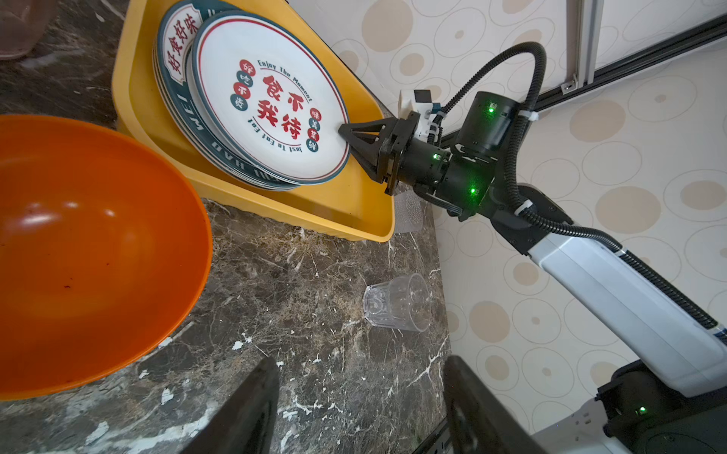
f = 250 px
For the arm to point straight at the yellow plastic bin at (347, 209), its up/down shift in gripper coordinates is 0.082 m down.
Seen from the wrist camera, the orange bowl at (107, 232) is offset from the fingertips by 0.157 m left.
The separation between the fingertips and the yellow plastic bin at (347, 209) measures 0.355 m.
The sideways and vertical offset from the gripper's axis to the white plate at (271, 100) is 0.101 m left and 0.079 m up.
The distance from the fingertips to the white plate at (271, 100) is 0.301 m.
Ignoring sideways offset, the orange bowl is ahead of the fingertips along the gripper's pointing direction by 0.082 m.
